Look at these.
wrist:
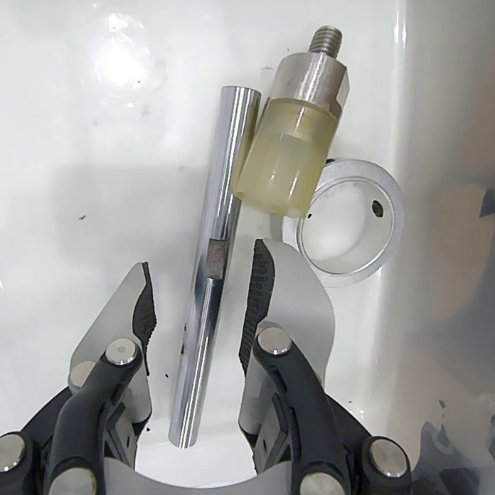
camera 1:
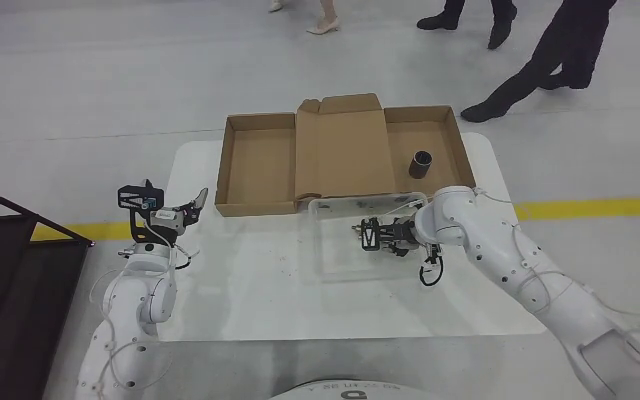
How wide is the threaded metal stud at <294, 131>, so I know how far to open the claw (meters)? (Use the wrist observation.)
0.025
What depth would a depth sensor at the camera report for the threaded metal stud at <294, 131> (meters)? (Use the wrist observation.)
0.108
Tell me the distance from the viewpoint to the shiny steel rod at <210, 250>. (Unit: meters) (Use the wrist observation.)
0.134
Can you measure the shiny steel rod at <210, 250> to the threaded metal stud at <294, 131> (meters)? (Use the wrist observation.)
0.052
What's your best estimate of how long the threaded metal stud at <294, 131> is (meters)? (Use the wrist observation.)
0.065
